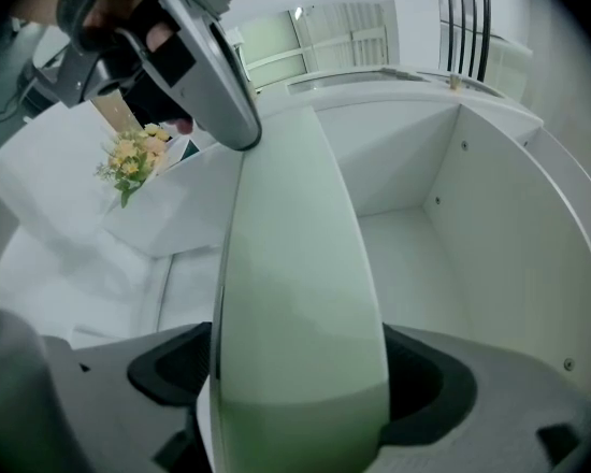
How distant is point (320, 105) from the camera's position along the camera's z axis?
171 mm

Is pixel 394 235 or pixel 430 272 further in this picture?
pixel 394 235

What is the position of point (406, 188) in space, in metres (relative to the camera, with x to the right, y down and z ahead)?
(0.225, -0.098, 0.291)

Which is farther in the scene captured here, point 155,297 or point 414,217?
point 155,297

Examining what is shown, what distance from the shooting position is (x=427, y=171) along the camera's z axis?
253 millimetres

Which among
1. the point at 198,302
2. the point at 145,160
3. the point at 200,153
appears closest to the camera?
the point at 200,153

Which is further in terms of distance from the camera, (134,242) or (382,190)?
(134,242)

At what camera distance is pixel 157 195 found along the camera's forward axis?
0.250m

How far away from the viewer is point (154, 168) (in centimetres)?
27.6

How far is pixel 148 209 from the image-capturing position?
10.77 inches

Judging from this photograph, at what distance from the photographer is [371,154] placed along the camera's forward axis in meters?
0.230

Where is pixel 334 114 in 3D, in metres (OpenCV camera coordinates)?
(0.051, -0.157, 0.181)

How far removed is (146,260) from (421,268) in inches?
29.98

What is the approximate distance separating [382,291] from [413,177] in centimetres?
22.2

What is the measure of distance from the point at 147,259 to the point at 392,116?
0.724 m

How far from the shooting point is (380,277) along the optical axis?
27.9cm

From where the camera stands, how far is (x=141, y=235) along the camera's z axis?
343 mm

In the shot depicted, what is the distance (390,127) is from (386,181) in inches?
4.10

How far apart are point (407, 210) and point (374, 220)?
88 mm

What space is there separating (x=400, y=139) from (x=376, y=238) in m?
0.191

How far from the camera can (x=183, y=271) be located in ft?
1.345

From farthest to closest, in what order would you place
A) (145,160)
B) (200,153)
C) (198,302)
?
(198,302), (145,160), (200,153)

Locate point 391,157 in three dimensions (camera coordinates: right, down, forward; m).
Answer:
(0.158, -0.130, 0.234)
